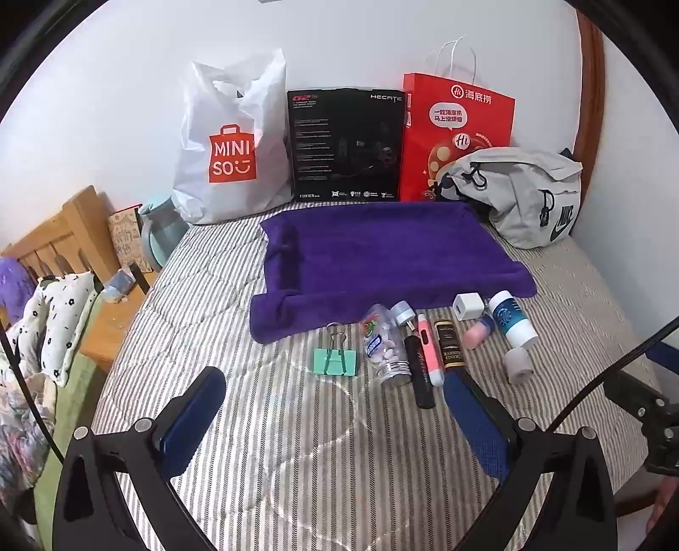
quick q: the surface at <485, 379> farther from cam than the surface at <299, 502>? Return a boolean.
true
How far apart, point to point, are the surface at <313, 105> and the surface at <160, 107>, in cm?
~38.2cm
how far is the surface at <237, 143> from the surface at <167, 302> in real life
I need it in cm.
It's about 27.5cm.
